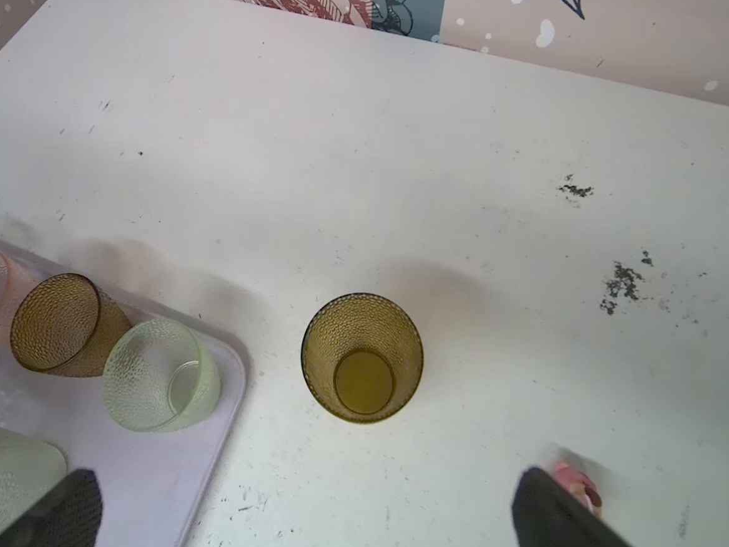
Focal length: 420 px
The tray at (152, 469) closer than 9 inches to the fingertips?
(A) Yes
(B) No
B
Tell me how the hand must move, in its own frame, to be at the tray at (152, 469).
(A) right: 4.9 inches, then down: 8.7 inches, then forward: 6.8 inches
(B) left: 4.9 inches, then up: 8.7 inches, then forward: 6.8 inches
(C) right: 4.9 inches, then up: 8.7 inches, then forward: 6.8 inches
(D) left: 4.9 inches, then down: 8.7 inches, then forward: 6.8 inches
D
